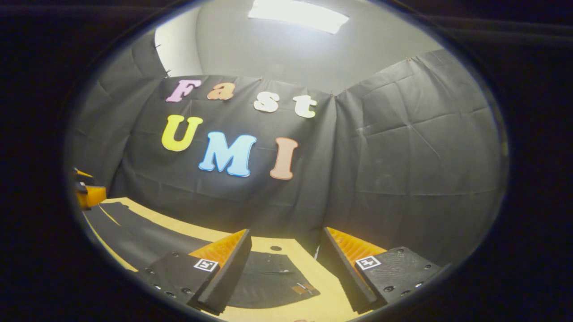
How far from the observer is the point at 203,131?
0.820 meters

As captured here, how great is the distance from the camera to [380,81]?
0.703 m

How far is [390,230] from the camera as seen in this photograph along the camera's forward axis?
490 mm

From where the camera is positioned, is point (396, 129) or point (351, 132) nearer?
point (396, 129)

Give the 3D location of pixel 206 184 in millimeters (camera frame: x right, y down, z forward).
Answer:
(-495, 141, 766)

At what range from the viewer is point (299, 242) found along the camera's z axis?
0.855 m

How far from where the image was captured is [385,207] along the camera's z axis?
0.572m

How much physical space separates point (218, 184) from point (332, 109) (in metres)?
1.118

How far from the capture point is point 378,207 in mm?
612

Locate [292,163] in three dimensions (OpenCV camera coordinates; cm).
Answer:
(3.7, -0.8, 94.7)

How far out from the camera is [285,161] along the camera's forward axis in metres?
0.929

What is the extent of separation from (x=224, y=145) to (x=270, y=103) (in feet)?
1.667

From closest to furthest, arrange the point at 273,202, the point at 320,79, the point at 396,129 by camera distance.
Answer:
the point at 396,129
the point at 273,202
the point at 320,79

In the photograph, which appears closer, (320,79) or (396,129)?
(396,129)

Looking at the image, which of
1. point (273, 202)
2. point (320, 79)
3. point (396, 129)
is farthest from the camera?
point (320, 79)

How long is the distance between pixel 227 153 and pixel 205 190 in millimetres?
301

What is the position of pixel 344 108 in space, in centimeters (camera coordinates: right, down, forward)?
(48.6, -53.8, 106.8)

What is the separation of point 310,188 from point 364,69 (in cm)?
171.0

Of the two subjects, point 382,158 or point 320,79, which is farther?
point 320,79

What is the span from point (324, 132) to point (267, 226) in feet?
2.825

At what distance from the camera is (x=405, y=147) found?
1.764 ft

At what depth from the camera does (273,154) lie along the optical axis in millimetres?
920

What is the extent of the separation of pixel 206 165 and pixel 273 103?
70.5cm
